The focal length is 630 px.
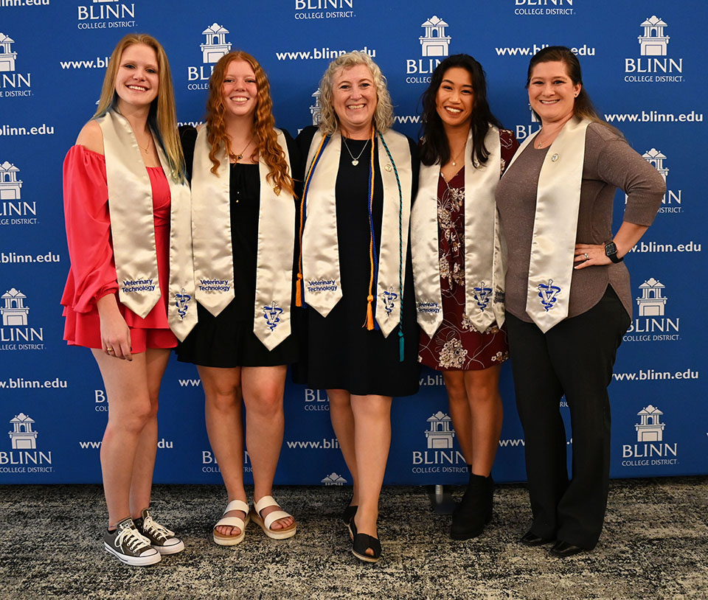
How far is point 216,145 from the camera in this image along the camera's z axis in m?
2.15

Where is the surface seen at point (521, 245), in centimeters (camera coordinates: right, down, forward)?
(55, -18, 207)

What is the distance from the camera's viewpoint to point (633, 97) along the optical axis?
102 inches

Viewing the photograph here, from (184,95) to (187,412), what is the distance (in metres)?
1.36

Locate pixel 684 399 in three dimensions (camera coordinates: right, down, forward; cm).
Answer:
(143, 43, 272)

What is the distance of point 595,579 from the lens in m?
1.95

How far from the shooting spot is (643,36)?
256cm

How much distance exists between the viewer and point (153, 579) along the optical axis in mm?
1998

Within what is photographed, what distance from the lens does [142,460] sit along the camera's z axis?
86.0 inches

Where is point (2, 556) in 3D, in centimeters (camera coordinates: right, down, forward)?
(-122, 89, 217)

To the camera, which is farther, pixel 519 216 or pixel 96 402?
pixel 96 402

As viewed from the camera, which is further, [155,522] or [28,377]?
[28,377]

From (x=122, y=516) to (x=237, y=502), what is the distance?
1.32 feet

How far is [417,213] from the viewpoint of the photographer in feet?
7.17

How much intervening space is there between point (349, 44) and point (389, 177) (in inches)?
30.0

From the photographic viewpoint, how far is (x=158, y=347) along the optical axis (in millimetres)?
2107

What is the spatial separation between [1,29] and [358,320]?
1.98m

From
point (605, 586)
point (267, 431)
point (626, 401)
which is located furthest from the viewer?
point (626, 401)

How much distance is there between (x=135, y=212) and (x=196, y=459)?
1264mm

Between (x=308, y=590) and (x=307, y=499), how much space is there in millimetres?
721

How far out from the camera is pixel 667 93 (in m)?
2.59

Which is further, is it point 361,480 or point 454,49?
point 454,49

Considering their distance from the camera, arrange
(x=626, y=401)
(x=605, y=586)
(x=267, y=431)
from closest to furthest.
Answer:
(x=605, y=586)
(x=267, y=431)
(x=626, y=401)
